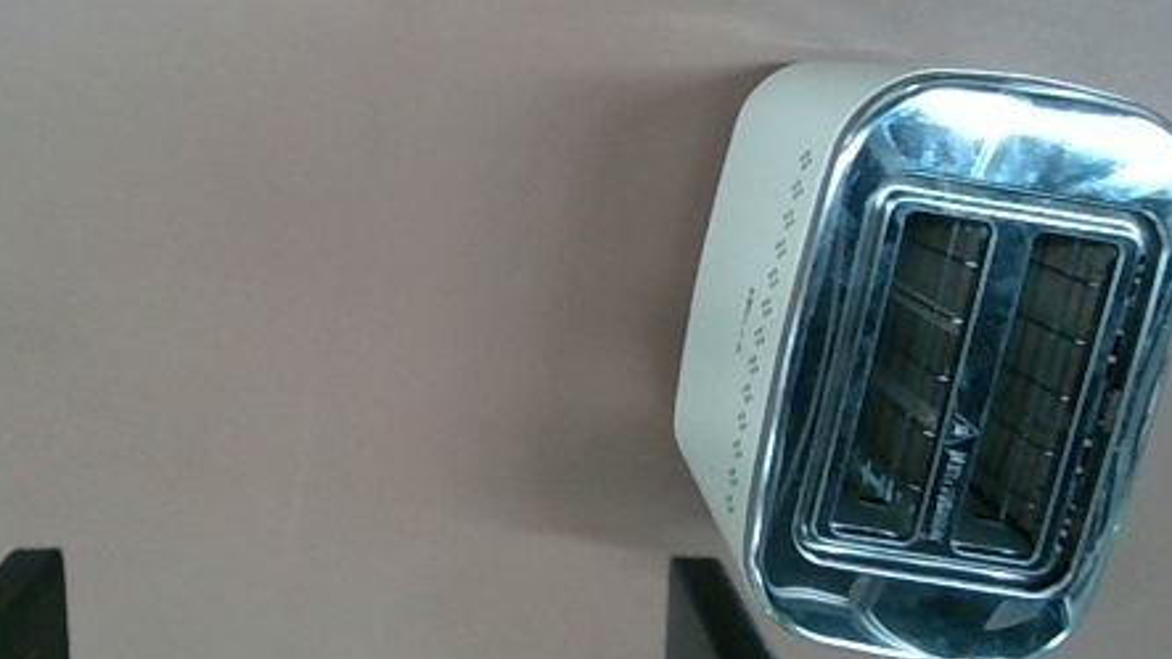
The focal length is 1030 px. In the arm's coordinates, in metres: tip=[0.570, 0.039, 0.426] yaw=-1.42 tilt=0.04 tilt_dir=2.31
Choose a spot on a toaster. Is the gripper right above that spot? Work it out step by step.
Toaster: pixel (951, 252)
Going straight down, the gripper lands at: (443, 206)
Error right in the image ≈ 0.211 m
Error up in the image ≈ 0.003 m
Image right, in the arm's axes = (cos(yaw), sin(yaw)) = (cos(-1.42), sin(-1.42)) = (0.150, -0.989)
Image up, in the arm's axes = (-sin(yaw), cos(yaw)) = (0.989, 0.150)
Move = error right × image right + error up × image up = 0.211 × (0.150, -0.989) + 0.003 × (0.989, 0.150) = (0.035, -0.208) m
Goal = tip + move = (0.570, 0.039) + (0.035, -0.208) = (0.605, -0.169) m
Length of the move = √(0.035² + (-0.208)²) = 0.211 m
Lined up (within 0.02 m)? 0.211 ≥ 0.02, so no
